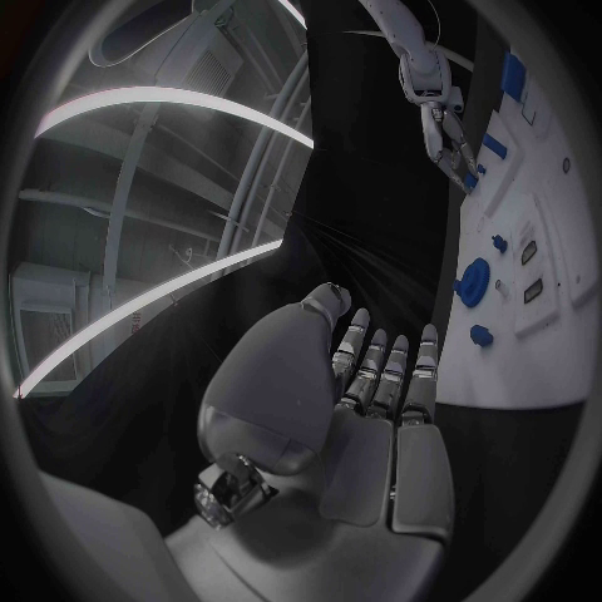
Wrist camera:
**which of the spot at pixel (255, 161) and the spot at pixel (307, 260) does the camera see from farther away**
spot at pixel (255, 161)

**From the camera, how far is the spot at pixel (280, 255), in metres? Just the number.**
1.40

**Which is closer to the camera if you compare the spot at pixel (247, 124) and the spot at pixel (182, 411)?**
spot at pixel (182, 411)

